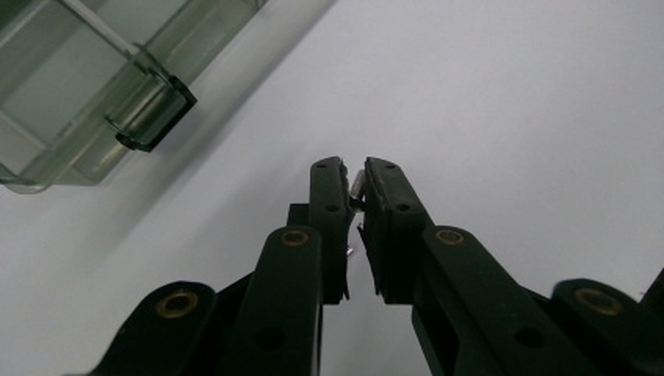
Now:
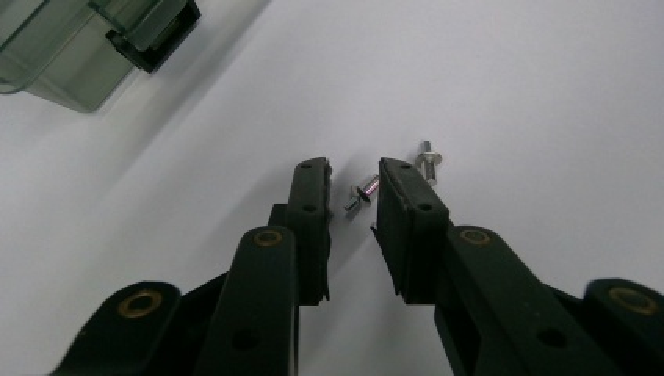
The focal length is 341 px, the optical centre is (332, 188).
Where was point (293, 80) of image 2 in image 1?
[276, 159]
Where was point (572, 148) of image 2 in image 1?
[511, 221]
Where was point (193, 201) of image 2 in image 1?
[184, 264]
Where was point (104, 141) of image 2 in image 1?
[105, 209]
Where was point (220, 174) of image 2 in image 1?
[208, 241]
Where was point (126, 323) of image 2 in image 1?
on the gripper
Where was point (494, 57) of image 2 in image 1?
[450, 142]
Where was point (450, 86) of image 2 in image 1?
[411, 167]
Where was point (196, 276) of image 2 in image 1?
hidden
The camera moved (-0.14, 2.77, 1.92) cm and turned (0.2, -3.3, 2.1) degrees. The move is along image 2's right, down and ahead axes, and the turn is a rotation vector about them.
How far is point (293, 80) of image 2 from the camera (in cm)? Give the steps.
Match in image 1: (276, 159)
Lens distortion: small
Without the rotation = (276, 159) rotated by (-0.2, 3.3, -2.1) degrees = (295, 162)
Shift in y = 162 - 80 = 82 px
Pixels from centre = 162 - 188 = -26 px
Depth = (focal length * move down - pixels from centre * move ahead) / shift = (341 * 2.77 - (-26) * 1.92) / 82 = (944.57 - (-49.92)) / 82 = 994.49 / 82 = 12.1 cm
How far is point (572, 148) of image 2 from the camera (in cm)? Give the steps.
Match in image 1: (511, 221)
Lens distortion: small
Without the rotation = (511, 221) rotated by (-0.2, 3.3, -2.1) degrees = (538, 216)
Shift in y = 216 - 148 = 68 px
Pixels from centre = 216 - 188 = 28 px
Depth = (focal length * move down - pixels from centre * move ahead) / shift = (341 * 2.77 - 28 * 1.92) / 68 = (944.57 - 53.76) / 68 = 890.81 / 68 = 13.1 cm
